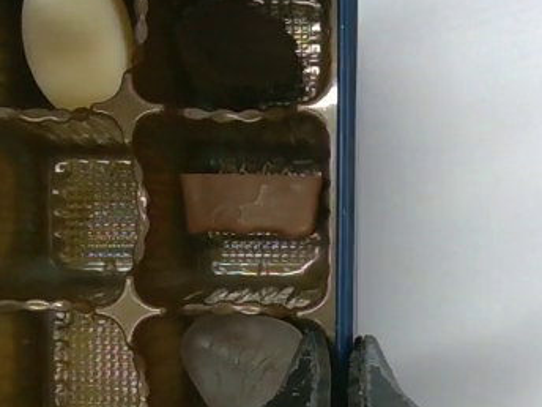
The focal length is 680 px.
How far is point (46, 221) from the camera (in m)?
0.19
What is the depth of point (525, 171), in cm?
23.8
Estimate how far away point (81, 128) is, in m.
0.17
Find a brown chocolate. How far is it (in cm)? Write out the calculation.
Location: (238, 205)
Opposite edges: (184, 204), (316, 206)
Size in pixels = √((316 - 184)² + (206 - 204)²) = 132 px
True size ≈ 3.5 cm
Distance from the camera = focal length · true size / size in pixels = 680 · 3.5 / 132 = 18.0 cm
